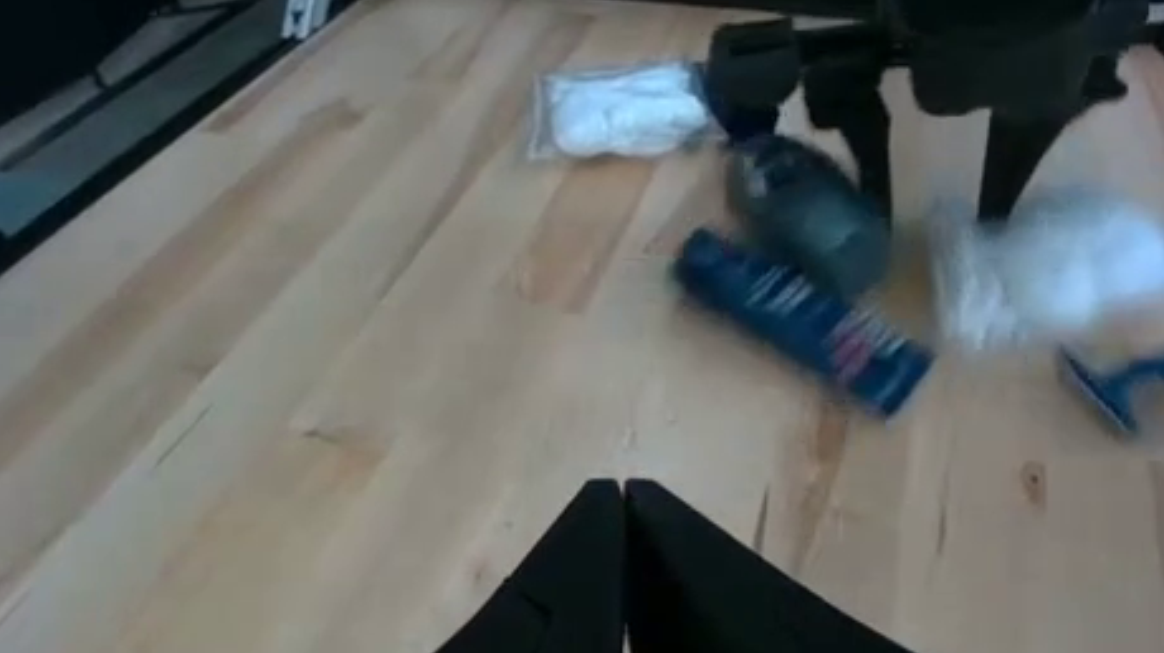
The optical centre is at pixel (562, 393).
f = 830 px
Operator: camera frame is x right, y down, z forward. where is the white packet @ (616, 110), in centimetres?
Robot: (3.0, -14.0, 42.2)
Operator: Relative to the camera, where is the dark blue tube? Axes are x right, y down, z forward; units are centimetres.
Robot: (10.2, -1.8, 30.9)
